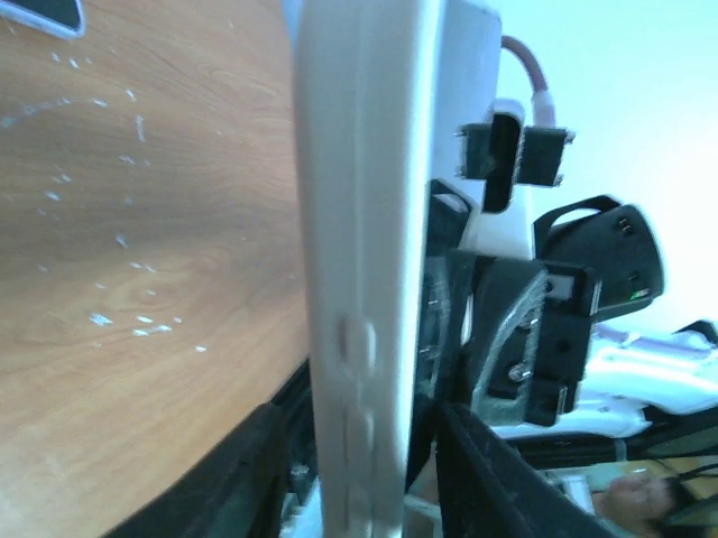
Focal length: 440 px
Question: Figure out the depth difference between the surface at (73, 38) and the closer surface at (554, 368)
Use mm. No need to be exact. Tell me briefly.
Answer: I'd say 75 millimetres.

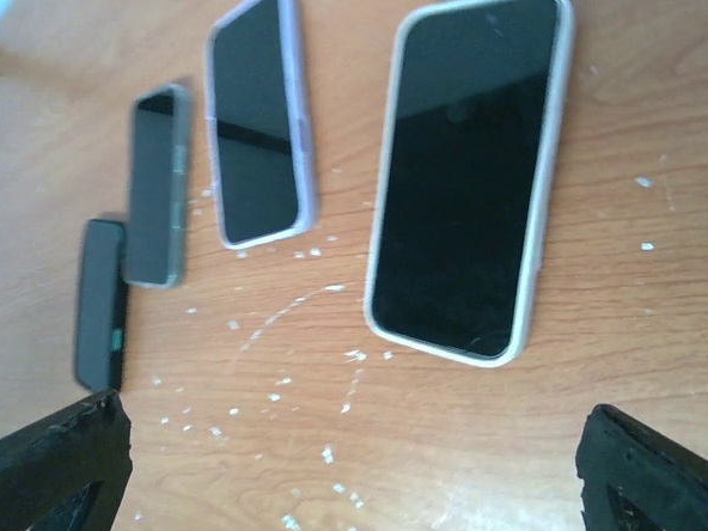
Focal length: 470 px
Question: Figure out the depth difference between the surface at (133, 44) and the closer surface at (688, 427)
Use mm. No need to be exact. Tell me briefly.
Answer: I'd say 242 millimetres.

